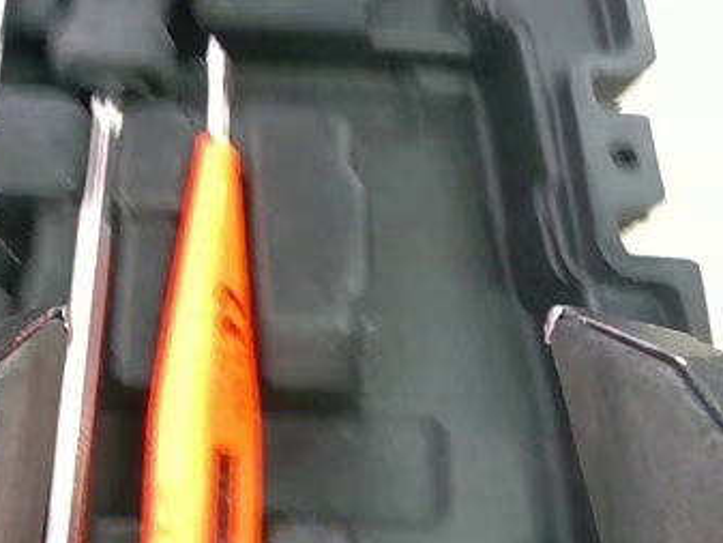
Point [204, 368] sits 12.0 cm from the camera.
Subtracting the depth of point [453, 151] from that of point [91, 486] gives -4.6 cm.
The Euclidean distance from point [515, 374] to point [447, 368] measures 1.2 cm.
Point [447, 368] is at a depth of 15.5 cm.
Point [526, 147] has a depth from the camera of 16.3 cm.
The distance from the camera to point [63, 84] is 14.5 cm.
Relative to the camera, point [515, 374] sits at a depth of 15.6 cm.
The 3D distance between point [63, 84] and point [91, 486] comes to 7.0 cm.
